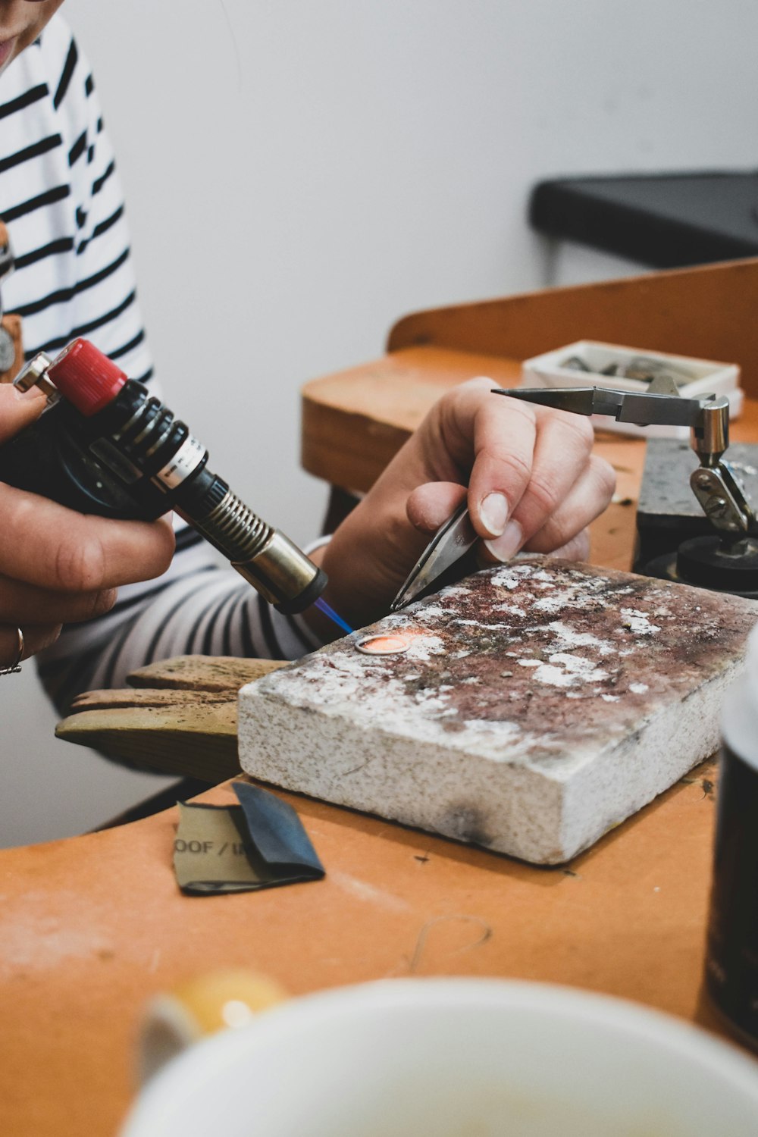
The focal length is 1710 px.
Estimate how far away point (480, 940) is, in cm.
47.2
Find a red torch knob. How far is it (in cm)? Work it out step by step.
Pixel: (86, 377)
Endpoints: (61, 352), (111, 400)
Apparent size = √((111 − 61)² + (400 − 352)²) = 69 px
True size ≈ 2.3 cm
Distance from the camera = focal length × true size ÷ apparent size = 1710 × 2.3 ÷ 69 = 57.0 cm
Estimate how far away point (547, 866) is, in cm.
50.1
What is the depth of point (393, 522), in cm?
72.0
